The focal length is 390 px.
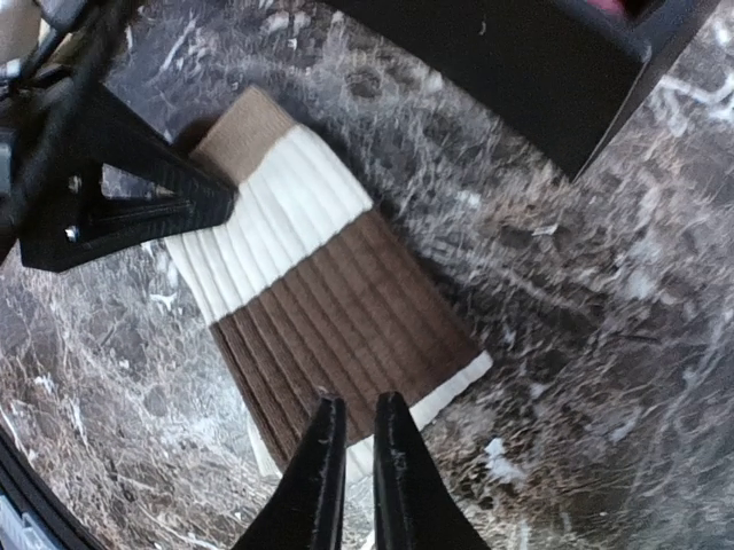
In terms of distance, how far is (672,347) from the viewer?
0.11 m

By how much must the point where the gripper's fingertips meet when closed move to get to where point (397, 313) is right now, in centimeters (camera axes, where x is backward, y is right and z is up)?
(-4.8, 1.3, 1.8)

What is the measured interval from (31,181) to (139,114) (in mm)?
124

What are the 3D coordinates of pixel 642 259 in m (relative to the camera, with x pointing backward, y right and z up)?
(-0.113, 0.101, 0.006)

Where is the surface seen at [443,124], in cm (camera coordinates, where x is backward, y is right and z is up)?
(-14.0, 3.3, 5.8)

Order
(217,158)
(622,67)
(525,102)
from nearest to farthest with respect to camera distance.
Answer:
(622,67), (525,102), (217,158)

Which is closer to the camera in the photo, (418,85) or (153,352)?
(418,85)

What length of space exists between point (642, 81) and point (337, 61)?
12.8cm

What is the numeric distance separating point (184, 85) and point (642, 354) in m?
0.25

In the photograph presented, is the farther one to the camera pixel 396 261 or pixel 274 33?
pixel 274 33

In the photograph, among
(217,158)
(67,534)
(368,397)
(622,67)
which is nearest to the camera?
(622,67)

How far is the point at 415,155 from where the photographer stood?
14.2cm

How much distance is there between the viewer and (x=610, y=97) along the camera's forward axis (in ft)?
0.23

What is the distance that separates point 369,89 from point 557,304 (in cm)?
11.1

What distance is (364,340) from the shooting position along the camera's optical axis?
0.13m

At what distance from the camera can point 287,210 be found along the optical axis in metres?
0.15

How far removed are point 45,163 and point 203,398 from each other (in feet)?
0.38

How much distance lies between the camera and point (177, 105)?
184 mm

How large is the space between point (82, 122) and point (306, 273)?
95 millimetres

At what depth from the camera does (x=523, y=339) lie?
124mm

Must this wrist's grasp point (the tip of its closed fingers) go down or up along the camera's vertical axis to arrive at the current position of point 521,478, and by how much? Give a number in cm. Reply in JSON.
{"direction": "down", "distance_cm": 4.2}

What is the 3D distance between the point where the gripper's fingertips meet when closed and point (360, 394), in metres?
0.05

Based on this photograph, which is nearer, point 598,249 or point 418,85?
point 598,249

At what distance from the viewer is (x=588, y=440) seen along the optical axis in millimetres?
113

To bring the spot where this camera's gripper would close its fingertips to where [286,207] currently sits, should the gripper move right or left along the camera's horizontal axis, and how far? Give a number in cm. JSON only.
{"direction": "left", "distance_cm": 2.7}

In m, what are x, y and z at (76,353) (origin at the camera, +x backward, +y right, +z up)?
(-0.192, -0.168, -0.046)

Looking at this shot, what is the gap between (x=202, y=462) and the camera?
0.516 ft
